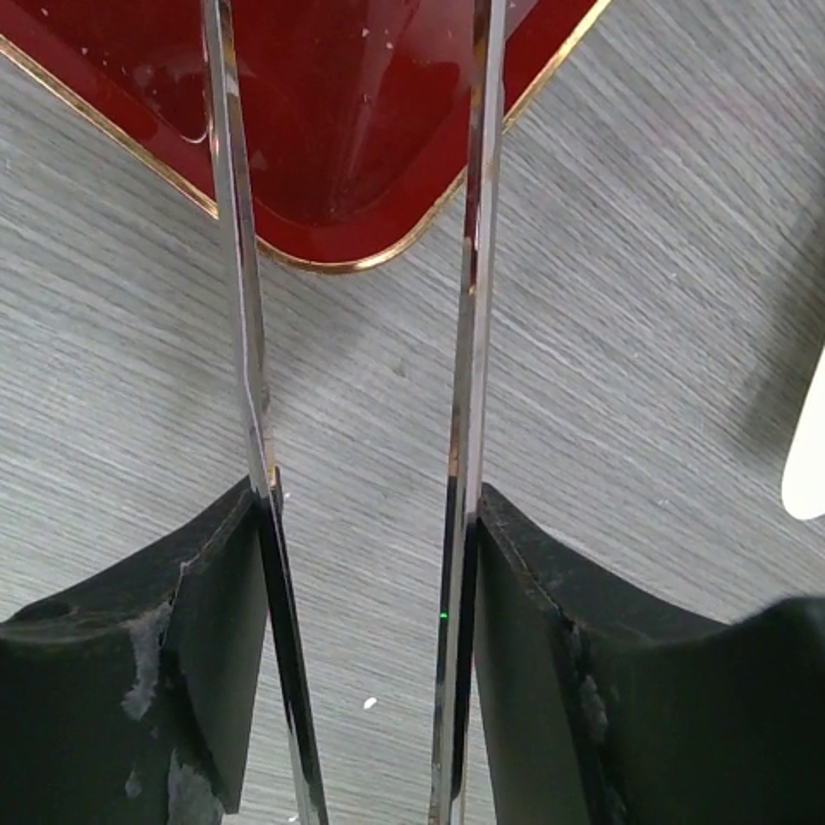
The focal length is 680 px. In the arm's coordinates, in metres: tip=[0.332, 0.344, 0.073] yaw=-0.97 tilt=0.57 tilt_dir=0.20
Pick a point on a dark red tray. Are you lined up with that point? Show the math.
Dark red tray: pixel (353, 86)
Spot straight below the gripper: (327, 410)
Offset right in the picture ≈ 0.007 m
Offset up in the picture ≈ 0.087 m
Picture right, in the arm's axes = (cos(yaw), sin(yaw)) = (cos(-0.97), sin(-0.97)) = (0.565, -0.825)
Picture up, in the arm's axes = (-sin(yaw), cos(yaw)) = (0.825, 0.565)
Move = offset right * picture right + offset up * picture up = 0.007 * (0.565, -0.825) + 0.087 * (0.825, 0.565) = (0.076, 0.043) m
New position = tip + move = (0.332, 0.344) + (0.076, 0.043) = (0.408, 0.387) m
Distance to move = sqrt(0.076^2 + 0.043^2) = 0.087 m
Lined up (within 0.02 m)? 0.087 >= 0.02, so no
